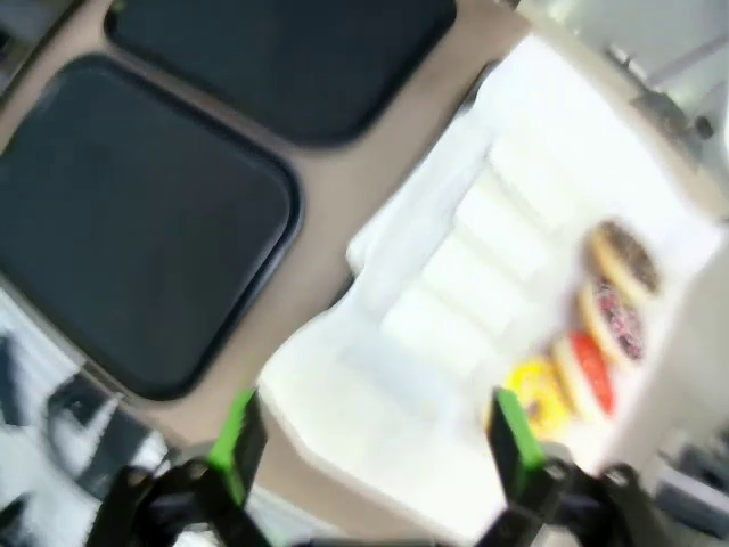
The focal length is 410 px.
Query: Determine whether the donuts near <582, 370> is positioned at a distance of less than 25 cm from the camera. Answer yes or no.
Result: No
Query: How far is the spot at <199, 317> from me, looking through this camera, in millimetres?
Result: 348
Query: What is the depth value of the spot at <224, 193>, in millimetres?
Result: 352
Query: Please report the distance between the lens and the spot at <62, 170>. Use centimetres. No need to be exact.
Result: 33
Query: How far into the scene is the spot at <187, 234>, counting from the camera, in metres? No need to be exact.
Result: 0.35
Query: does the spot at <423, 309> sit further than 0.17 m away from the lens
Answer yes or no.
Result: Yes
